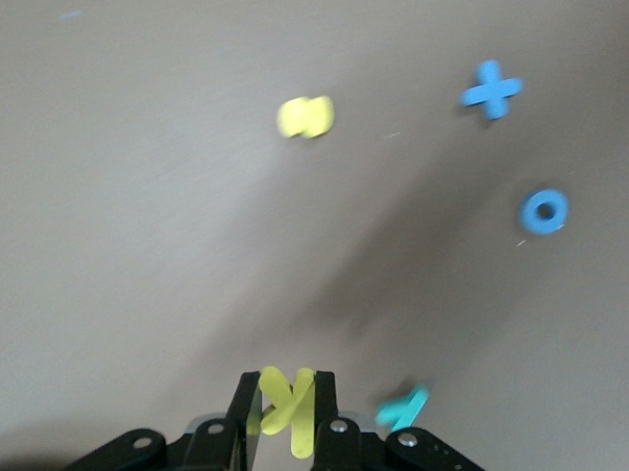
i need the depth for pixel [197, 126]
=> about 22.2 centimeters
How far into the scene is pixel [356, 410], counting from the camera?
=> about 25.0 centimeters
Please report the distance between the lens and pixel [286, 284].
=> about 23.7 centimeters
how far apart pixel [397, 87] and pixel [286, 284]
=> about 12.7 centimeters
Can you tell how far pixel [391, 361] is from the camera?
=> about 24.6 centimeters
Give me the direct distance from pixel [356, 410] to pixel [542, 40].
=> about 23.8 centimeters
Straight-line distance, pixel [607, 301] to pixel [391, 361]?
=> about 13.6 centimeters
